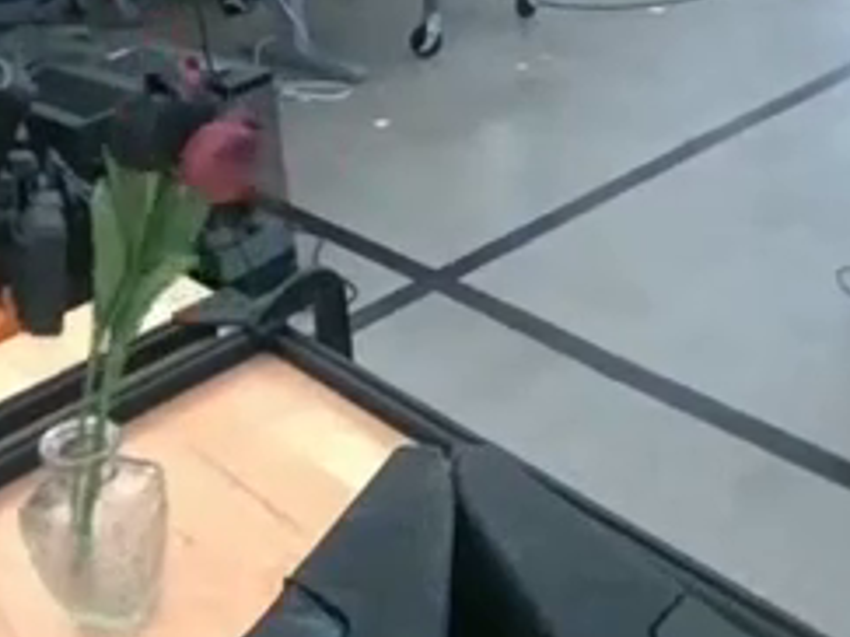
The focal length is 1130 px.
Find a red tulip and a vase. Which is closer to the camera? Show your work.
Red tulip: pixel (225, 141), depth ~ 52.7 cm
Vase: pixel (96, 512), depth ~ 64.6 cm
Comparison: 52.7 < 64.6
Answer: red tulip
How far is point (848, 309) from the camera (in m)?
2.462
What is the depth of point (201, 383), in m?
0.912
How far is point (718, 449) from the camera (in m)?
2.096
